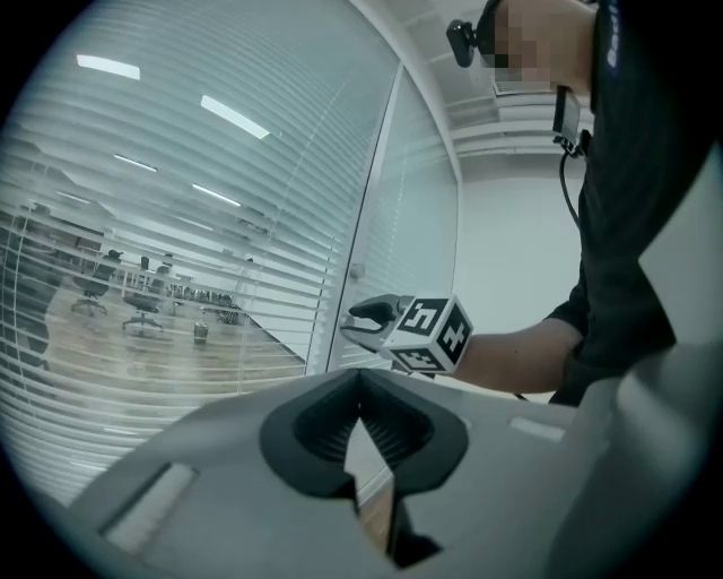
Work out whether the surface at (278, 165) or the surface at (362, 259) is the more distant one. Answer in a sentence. It's the surface at (362, 259).
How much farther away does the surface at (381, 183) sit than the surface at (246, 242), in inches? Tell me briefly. Just about 7.7 in.
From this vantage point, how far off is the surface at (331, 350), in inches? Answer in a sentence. It's roughly 12.5 in from the lens.
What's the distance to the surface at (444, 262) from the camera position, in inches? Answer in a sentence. It's about 31.2 in away.
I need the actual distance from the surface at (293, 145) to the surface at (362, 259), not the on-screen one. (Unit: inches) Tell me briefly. Estimated: 9.7 in.
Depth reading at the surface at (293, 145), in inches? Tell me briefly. 8.7 in, roughly.
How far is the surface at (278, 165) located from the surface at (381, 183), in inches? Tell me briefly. About 10.6 in, straight-line.
